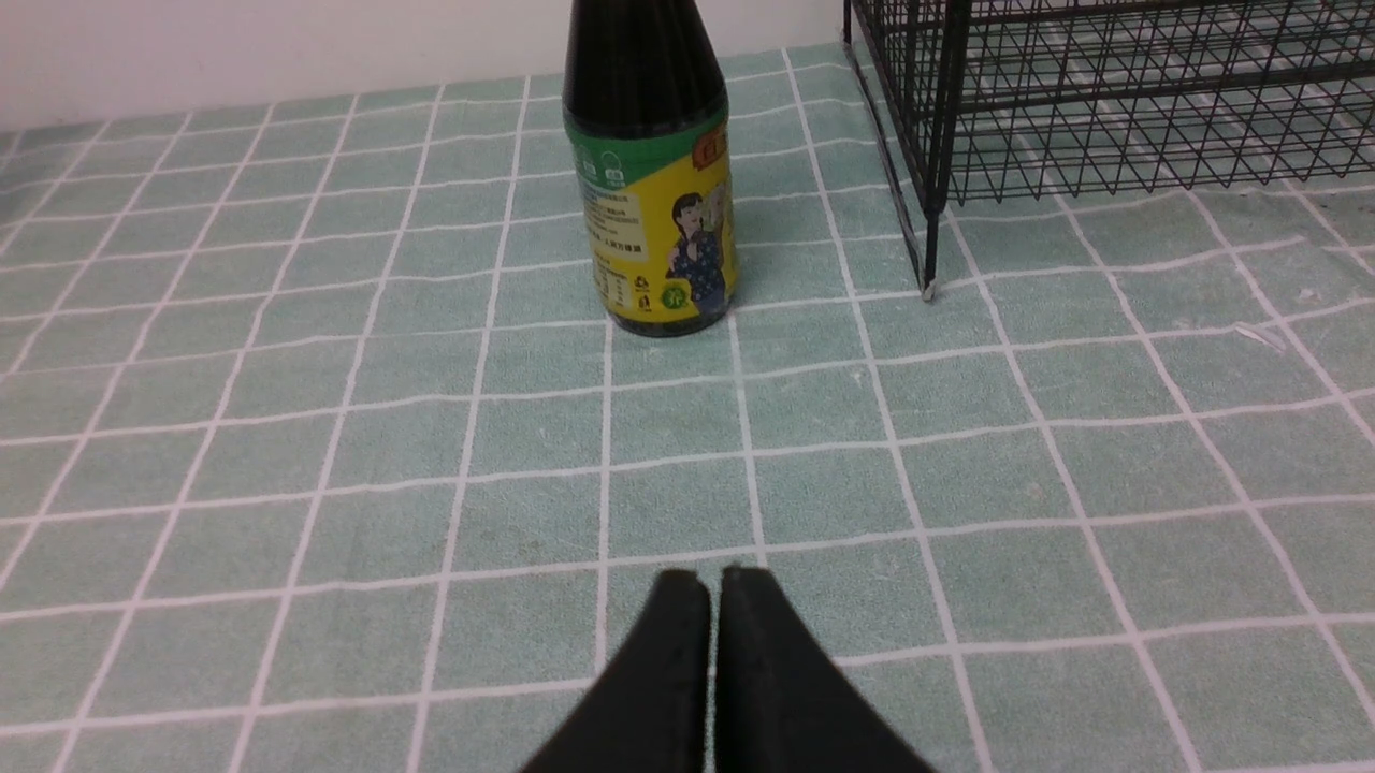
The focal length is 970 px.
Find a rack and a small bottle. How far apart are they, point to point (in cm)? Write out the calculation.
Rack: at (1024, 76), depth ≈ 50.0 cm
Small bottle: at (647, 108), depth ≈ 31.2 cm
Offset in the image plane ≈ 19.8 cm
Depth offset = 50.0 - 31.2 = 18.8 cm
Straight-line distance = sqrt(offset in the image plane^2 + depth offset^2) = sqrt(19.8^2 + 18.8^2) = 27.3 cm
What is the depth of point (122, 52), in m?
0.534
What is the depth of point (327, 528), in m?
0.314
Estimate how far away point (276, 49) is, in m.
0.538
